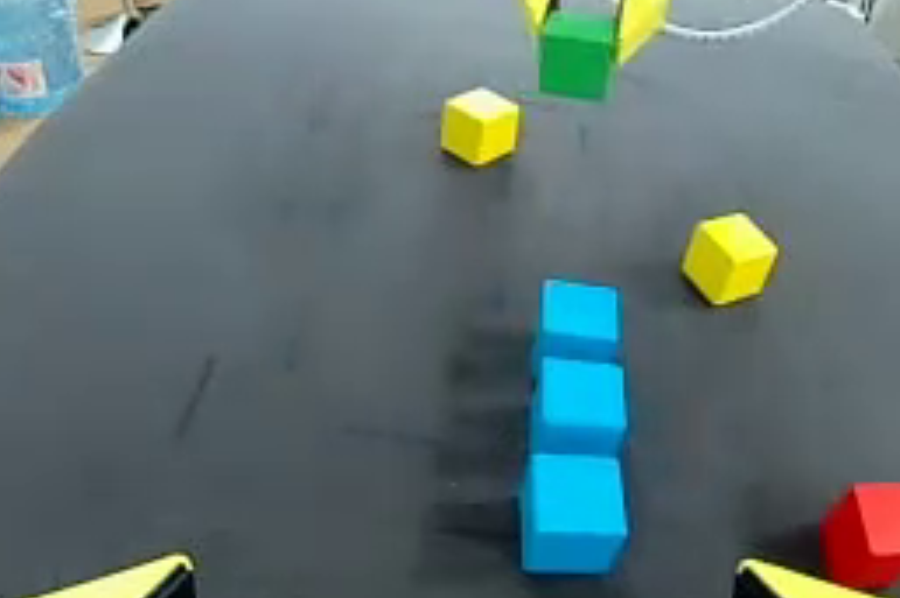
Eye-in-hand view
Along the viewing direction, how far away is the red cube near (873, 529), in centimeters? It's about 22.4 cm away.
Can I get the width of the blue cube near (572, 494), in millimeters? The blue cube near (572, 494): about 33 mm.
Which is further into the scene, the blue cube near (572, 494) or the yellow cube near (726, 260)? the yellow cube
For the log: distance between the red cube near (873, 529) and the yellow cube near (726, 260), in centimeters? Close to 14.6 cm.
